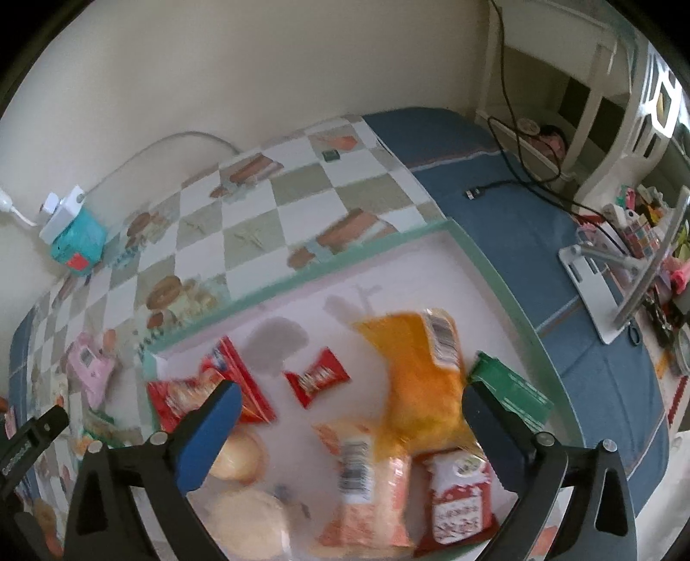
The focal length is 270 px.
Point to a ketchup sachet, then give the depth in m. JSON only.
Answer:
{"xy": [459, 501], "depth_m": 0.119}

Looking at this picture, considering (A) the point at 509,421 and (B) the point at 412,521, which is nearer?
(A) the point at 509,421

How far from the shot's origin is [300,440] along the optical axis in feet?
0.551

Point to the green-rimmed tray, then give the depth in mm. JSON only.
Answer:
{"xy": [509, 298], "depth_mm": 174}

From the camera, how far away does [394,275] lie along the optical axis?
0.713 ft

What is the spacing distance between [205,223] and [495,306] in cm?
31.6

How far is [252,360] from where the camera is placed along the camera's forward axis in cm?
19.6

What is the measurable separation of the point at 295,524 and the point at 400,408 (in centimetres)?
12.4

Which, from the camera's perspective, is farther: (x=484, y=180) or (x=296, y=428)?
(x=484, y=180)

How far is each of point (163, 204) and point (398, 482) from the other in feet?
1.414

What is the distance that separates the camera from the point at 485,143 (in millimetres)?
303

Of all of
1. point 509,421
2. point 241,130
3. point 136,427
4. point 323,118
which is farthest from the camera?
point 323,118

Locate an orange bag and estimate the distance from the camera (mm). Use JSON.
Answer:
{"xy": [425, 376], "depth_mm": 127}

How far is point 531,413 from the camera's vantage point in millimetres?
136

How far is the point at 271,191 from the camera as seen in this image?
28.1 centimetres

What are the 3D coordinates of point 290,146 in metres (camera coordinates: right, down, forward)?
(-0.081, -0.215, 0.311)

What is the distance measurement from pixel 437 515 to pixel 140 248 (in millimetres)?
425

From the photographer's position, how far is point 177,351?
195 millimetres

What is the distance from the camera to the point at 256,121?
0.305 metres

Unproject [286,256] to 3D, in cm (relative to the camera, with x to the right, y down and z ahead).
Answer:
(-5.8, -4.3, 23.6)
